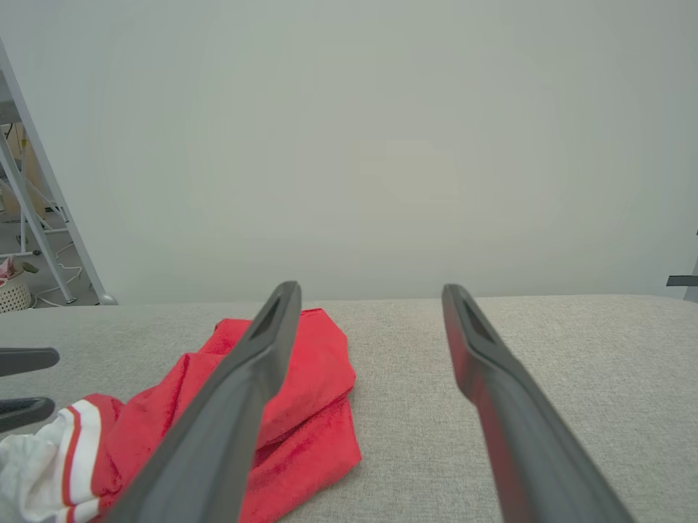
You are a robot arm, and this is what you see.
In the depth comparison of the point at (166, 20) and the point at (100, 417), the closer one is the point at (100, 417).
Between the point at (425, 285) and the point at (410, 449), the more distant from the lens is the point at (425, 285).
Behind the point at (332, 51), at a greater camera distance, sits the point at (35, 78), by 4in.
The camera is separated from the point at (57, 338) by 17in.
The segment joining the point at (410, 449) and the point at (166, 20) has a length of 27in.
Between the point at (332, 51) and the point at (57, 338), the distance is 21in.
